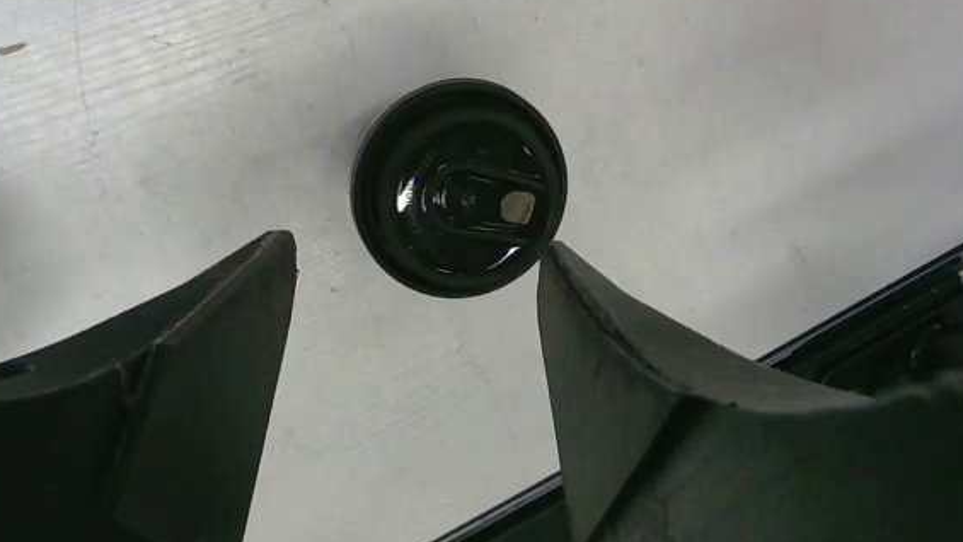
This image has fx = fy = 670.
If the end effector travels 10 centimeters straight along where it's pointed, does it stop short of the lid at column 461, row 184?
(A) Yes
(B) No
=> B
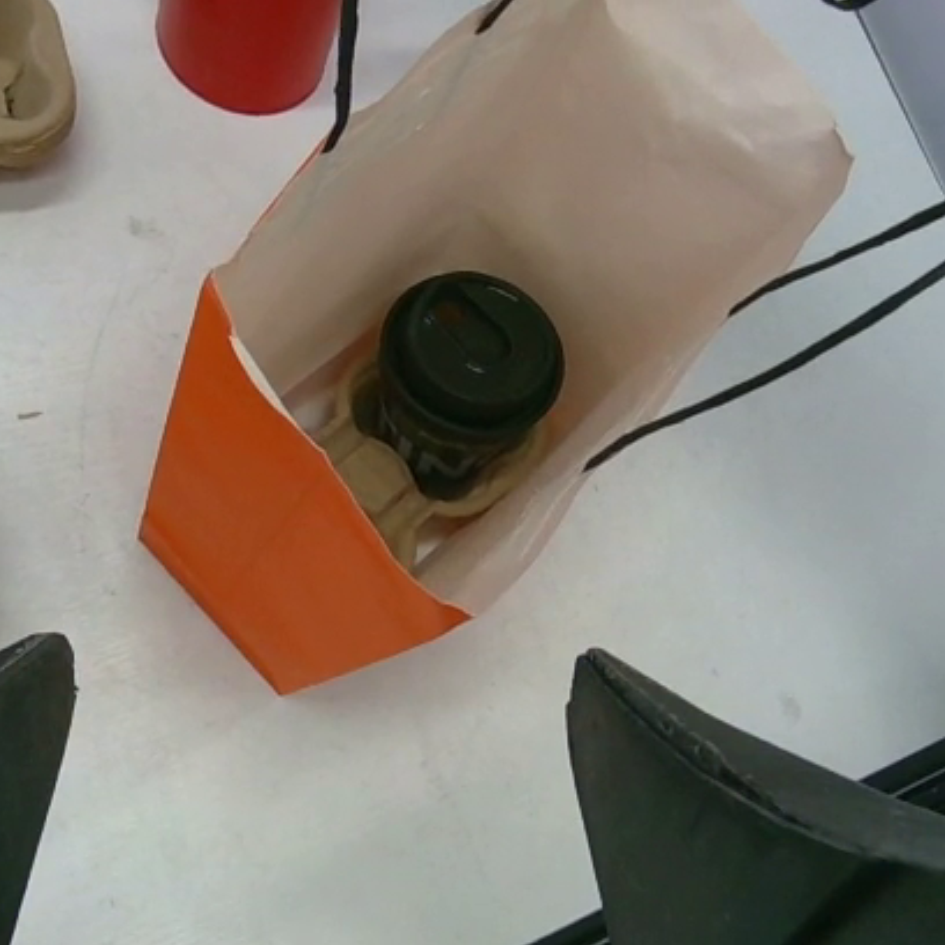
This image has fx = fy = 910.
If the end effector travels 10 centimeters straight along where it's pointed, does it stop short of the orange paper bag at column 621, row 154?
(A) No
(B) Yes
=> B
